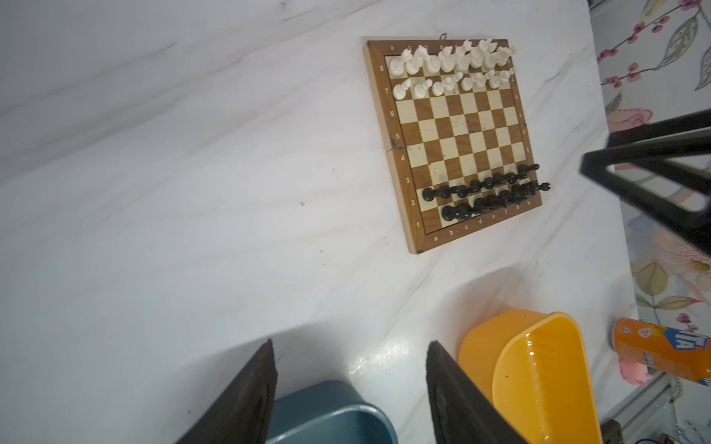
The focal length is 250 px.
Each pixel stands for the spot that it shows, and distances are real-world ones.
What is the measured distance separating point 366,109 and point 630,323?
567mm

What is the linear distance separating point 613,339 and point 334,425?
0.516m

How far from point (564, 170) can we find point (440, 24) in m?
0.312

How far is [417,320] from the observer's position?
30.9 centimetres

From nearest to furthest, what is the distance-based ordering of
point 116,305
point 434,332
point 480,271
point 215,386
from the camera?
point 116,305, point 215,386, point 434,332, point 480,271

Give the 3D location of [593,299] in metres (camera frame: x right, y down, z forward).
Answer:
(0.425, 0.139, 0.440)

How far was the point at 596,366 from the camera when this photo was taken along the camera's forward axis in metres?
0.432

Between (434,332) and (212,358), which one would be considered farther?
(434,332)

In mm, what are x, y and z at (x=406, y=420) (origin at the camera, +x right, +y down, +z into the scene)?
(64, 227, 296)

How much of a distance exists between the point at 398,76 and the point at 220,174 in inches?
8.90

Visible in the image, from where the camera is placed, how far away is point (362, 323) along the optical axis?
11.15 inches

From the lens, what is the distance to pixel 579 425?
335 mm

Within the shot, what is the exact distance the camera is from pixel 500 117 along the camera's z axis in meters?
0.358

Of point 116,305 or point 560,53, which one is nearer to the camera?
point 116,305

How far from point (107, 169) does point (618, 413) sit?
81.6 cm

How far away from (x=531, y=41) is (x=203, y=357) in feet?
2.023

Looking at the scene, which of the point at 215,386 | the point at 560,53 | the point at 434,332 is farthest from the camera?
the point at 560,53

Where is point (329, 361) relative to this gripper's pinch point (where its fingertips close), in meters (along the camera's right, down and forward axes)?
(-0.024, 0.095, 0.173)

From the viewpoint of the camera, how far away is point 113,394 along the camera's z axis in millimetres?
203

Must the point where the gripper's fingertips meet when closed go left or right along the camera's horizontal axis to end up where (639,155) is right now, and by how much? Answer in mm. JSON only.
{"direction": "right", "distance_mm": 180}

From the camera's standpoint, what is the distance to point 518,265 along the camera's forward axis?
37.8cm

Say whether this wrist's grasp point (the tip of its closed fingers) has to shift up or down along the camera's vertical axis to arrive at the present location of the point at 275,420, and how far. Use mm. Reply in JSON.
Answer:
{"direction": "down", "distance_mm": 106}

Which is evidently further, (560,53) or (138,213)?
(560,53)

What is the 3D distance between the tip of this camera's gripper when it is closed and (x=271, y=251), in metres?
0.179

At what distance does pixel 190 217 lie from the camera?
22.9cm

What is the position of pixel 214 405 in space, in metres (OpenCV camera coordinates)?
(-0.036, 0.047, 0.066)

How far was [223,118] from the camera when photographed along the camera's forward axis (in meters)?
0.243
